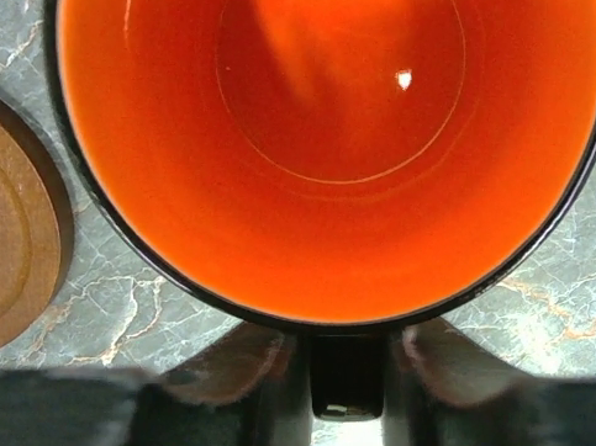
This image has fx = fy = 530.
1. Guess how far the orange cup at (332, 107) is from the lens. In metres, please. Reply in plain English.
Close to 0.142 m.
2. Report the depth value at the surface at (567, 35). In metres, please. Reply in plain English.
About 0.086 m.
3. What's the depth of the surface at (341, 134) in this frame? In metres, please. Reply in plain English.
About 0.141 m.
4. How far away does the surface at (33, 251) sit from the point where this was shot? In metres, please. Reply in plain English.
Around 0.191 m.
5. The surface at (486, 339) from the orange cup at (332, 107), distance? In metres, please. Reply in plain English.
It comes to 0.124 m.
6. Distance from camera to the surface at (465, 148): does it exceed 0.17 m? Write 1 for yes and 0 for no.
0
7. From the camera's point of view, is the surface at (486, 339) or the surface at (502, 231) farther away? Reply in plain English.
My answer is the surface at (486, 339).
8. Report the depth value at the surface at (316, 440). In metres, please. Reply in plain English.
It's roughly 0.232 m from the lens.
